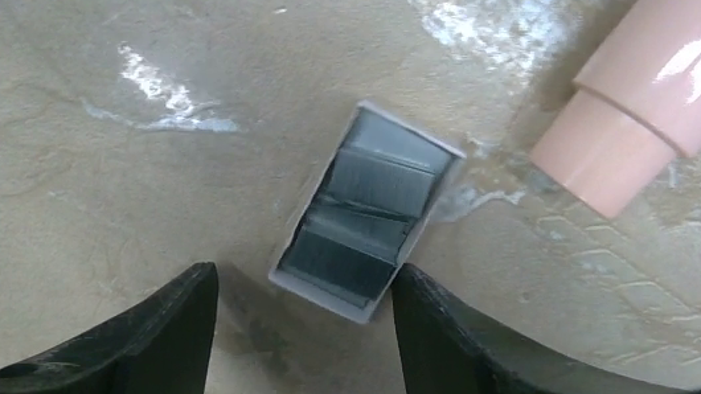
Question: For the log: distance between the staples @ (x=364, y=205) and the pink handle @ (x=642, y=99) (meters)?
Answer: Around 0.070 meters.

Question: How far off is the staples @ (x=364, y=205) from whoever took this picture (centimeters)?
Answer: Somewhere near 14.6 centimeters.

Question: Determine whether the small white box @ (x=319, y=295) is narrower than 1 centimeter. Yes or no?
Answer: No.

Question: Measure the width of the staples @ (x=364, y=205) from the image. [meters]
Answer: I'd put it at 0.032 meters.

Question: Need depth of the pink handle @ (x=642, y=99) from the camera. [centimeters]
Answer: That's 10.7 centimeters.

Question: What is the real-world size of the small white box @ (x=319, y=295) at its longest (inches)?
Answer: Around 2.3 inches long.

